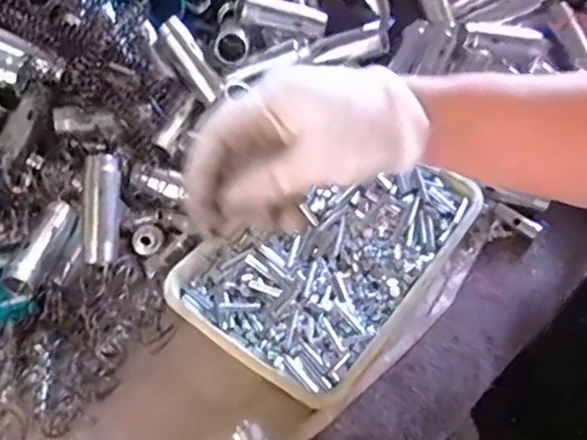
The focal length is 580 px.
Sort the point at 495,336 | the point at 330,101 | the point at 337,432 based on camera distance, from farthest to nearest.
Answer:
the point at 495,336
the point at 337,432
the point at 330,101

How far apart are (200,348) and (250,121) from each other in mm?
172

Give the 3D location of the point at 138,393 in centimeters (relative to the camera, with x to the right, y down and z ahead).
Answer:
(-10.1, 11.4, 37.9)

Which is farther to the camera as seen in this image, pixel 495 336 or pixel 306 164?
pixel 495 336

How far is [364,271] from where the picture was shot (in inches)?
15.79

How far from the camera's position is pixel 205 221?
11.79 inches

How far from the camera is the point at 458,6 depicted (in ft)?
1.589

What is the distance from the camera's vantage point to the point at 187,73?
43.4cm

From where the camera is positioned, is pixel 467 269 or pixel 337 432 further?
pixel 467 269

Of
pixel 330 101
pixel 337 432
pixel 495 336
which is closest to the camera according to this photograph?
pixel 330 101

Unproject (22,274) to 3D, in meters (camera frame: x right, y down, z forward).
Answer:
(-0.168, 0.034, 0.355)

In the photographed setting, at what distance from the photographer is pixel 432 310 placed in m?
0.402

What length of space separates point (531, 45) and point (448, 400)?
28.7cm

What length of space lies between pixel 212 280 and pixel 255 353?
0.062m

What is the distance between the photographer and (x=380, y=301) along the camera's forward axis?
15.35 inches

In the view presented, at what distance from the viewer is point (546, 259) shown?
43.4 cm

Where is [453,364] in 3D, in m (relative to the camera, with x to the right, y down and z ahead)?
(0.107, 0.097, 0.394)

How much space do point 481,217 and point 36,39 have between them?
359 mm

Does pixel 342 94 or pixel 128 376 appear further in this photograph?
pixel 128 376

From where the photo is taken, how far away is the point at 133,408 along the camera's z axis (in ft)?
1.226

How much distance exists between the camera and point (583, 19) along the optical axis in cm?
49.8

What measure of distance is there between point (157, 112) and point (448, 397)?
0.932 ft

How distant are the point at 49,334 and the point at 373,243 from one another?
0.741ft
